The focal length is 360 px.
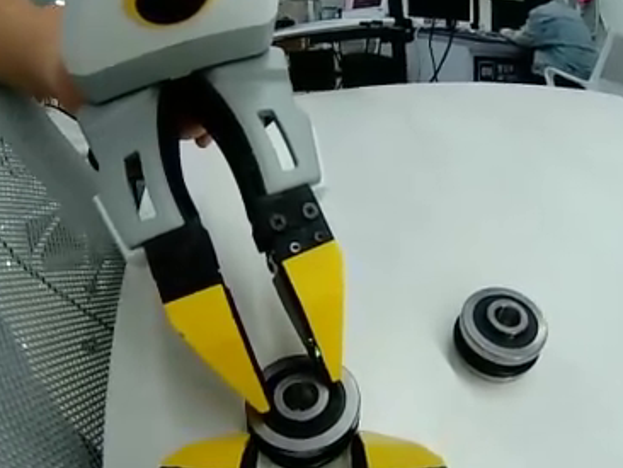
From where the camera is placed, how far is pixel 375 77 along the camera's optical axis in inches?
88.22

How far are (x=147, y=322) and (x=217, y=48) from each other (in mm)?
145

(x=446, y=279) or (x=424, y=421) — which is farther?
(x=446, y=279)

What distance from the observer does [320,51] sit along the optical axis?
3072 mm

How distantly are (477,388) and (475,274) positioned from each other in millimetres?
73

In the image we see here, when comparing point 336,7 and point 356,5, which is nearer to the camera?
point 356,5

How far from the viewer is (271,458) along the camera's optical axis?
110 millimetres

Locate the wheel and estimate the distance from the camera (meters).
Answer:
[303,416], 0.109 meters

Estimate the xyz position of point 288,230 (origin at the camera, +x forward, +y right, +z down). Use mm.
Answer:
(119, -8, -1)

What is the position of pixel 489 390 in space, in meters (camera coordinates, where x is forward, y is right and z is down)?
(0.127, 0.076, 0.064)

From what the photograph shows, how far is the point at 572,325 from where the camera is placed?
146 millimetres

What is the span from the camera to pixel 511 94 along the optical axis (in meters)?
0.54

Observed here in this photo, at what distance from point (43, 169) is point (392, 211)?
25.5 centimetres

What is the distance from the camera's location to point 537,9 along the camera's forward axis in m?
1.36

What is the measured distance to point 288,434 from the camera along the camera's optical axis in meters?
0.11

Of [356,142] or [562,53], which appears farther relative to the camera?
[562,53]

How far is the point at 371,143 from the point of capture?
35.2cm

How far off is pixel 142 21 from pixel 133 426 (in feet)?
0.51
